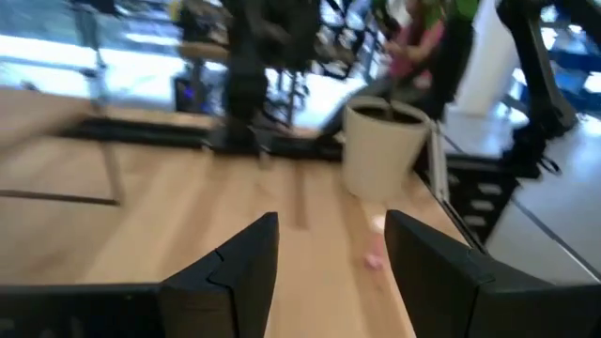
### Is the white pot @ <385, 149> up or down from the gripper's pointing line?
Down.

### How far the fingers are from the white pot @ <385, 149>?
Roughly 0.367 m.

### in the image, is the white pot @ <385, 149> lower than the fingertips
No.

